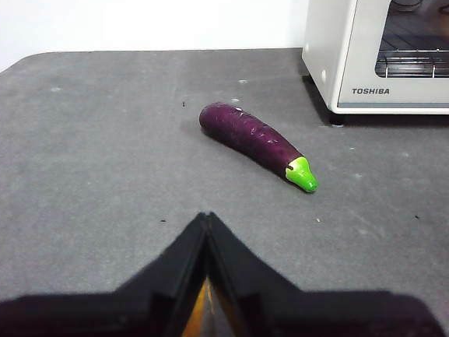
> Report the point-to-point distance between the eggplant at (250,134) and the oven at (340,43). In inches, please. No need to be exact. Reply in plain English.
Approximately 6 inches.
> is the eggplant at (250,134) thinner than 3.2 inches across
True or false?
True
